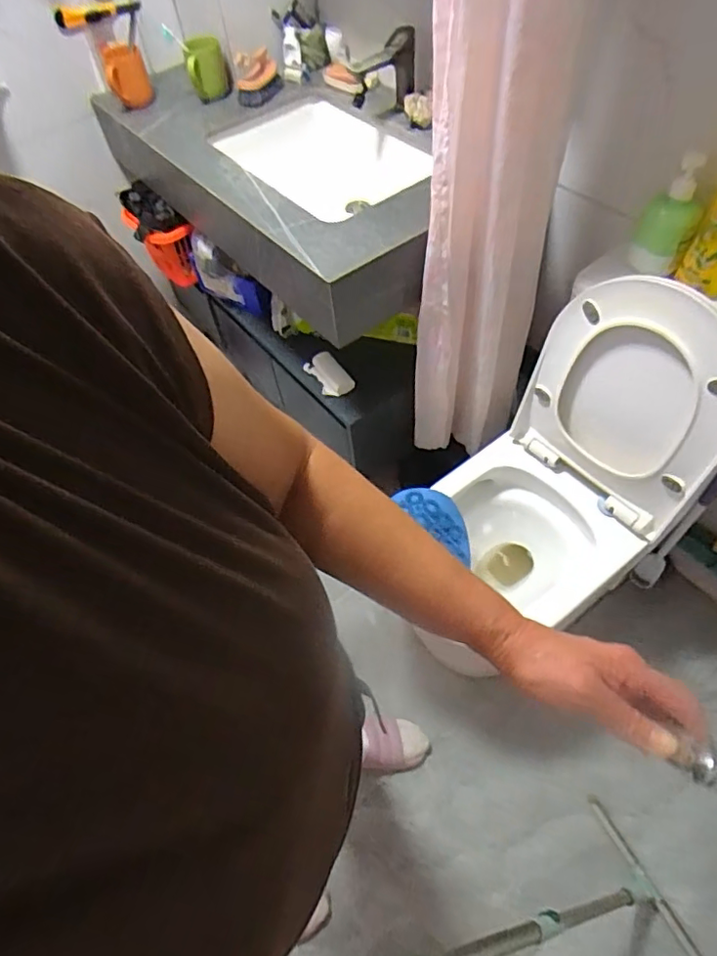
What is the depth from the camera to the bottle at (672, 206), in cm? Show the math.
Edge pixels: (704, 154), (639, 273)
Real size across the line of sight: about 21.9 cm
Apparent size = sqrt((704 - 639)^2 + (273 - 154)^2) = 136 px
Focal length: about 570 px
Distance = focal length * real size / apparent size = 570 * 21.9 / 136 = 91.8 cm
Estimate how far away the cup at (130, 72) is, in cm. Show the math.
Edge pixels: (114, 42), (138, 109)
Real size across the line of sight: about 17.0 cm
Apparent size = sqrt((138 - 114)^2 + (109 - 42)^2) = 71 px
Distance = focal length * real size / apparent size = 570 * 17.0 / 71 = 136.5 cm
